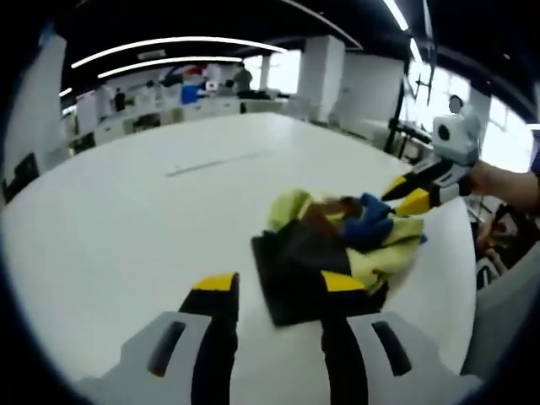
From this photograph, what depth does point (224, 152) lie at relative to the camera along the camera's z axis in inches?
16.95

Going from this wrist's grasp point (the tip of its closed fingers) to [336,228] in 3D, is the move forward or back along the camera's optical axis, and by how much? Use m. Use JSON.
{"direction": "forward", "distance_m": 0.040}

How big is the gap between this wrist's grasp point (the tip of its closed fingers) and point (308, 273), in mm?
30

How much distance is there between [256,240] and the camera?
20.0 cm

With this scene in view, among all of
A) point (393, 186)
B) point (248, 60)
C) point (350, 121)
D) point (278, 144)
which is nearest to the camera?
point (393, 186)

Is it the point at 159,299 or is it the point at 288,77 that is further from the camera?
the point at 288,77

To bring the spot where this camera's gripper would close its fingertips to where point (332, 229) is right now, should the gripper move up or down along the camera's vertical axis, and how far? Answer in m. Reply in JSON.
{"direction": "up", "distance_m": 0.020}

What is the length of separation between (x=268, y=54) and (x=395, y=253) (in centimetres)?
644.3

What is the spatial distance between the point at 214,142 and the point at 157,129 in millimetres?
420

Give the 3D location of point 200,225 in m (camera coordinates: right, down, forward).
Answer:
(-0.098, 0.035, 0.215)

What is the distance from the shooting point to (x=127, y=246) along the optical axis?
0.162 metres

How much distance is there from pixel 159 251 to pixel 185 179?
0.172 metres

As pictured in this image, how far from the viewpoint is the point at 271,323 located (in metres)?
0.126

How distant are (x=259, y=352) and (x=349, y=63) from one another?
5.336 meters

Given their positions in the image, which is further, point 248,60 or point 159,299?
point 248,60

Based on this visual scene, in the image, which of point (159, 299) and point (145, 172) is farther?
point (145, 172)

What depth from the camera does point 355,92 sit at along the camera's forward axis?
365.6cm

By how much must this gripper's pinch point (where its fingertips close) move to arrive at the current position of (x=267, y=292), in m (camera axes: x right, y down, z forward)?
(-0.005, 0.034, 0.021)

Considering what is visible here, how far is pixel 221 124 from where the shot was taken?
2.335 ft

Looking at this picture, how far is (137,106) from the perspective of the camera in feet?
4.497

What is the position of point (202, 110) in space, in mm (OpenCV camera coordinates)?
(-908, -1079, 1871)

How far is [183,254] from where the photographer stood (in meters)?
0.174

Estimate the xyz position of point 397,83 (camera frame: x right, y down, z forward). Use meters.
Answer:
(2.812, -2.647, 2.788)

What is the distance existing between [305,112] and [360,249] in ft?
8.750

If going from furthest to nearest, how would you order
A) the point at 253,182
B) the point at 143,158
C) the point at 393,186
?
the point at 143,158
the point at 253,182
the point at 393,186

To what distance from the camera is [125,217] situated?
202 millimetres

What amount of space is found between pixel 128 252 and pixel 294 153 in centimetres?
42.4
